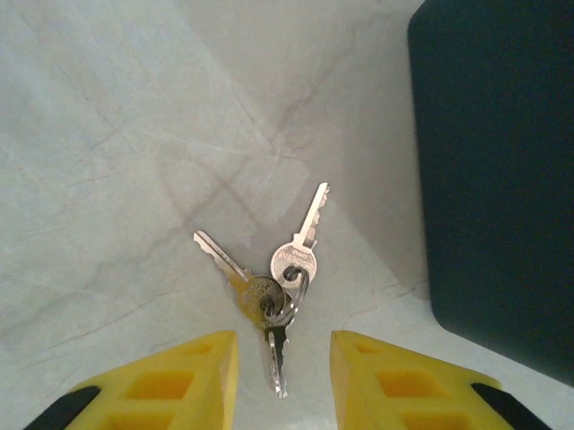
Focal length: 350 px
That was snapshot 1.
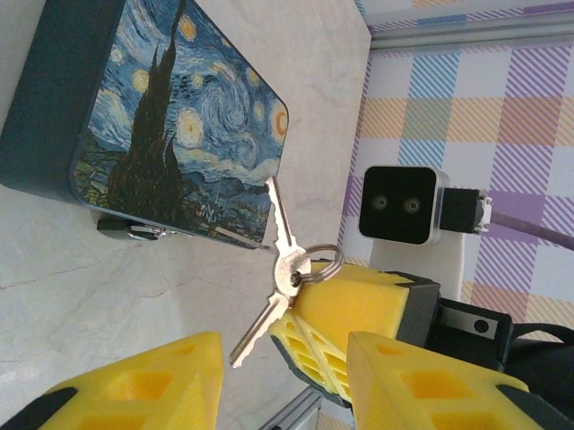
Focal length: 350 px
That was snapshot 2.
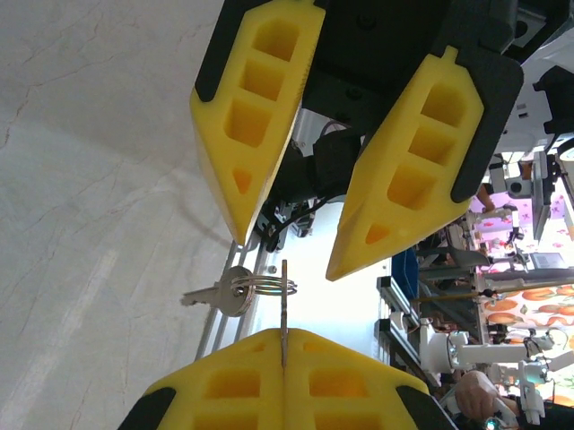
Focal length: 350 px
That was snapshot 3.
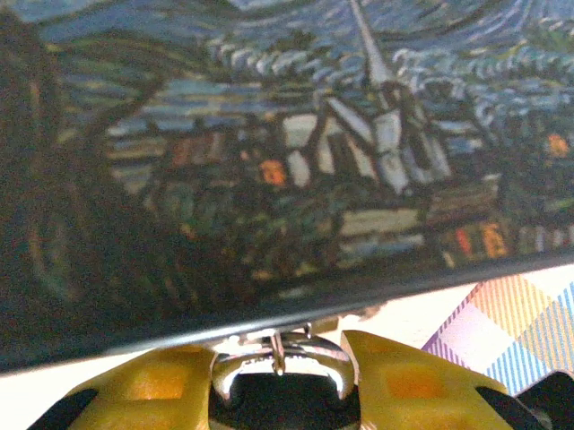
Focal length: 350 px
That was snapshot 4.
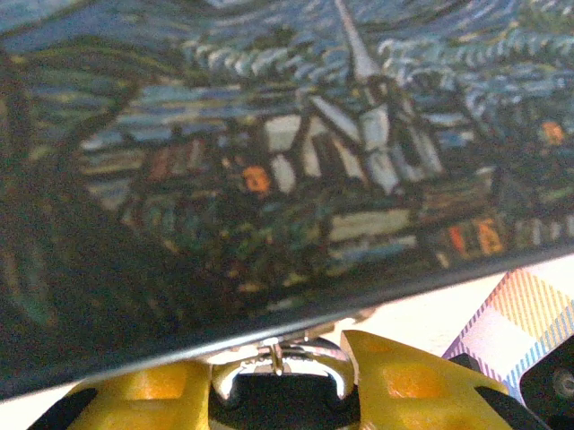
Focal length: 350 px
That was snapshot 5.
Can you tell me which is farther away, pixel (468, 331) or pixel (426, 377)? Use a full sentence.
Between pixel (426, 377) and pixel (468, 331), the one that lies farther from the camera is pixel (468, 331).
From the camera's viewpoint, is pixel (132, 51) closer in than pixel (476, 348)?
Yes.
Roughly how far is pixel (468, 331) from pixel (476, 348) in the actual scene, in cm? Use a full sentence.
The vector from pixel (468, 331) to pixel (476, 348) has a length of 3.3 cm.
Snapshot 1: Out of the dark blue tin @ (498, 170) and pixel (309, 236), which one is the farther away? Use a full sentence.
Between the dark blue tin @ (498, 170) and pixel (309, 236), the more distant from the lens is pixel (309, 236).
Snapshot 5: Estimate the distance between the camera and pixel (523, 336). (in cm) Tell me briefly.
The distance from the camera to pixel (523, 336) is 58.7 cm.
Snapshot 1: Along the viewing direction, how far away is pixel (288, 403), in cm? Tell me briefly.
The distance between the lens and pixel (288, 403) is 12.4 cm.
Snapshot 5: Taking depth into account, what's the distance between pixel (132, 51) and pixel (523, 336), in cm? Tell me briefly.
Between pixel (132, 51) and pixel (523, 336), the distance is 71.4 cm.
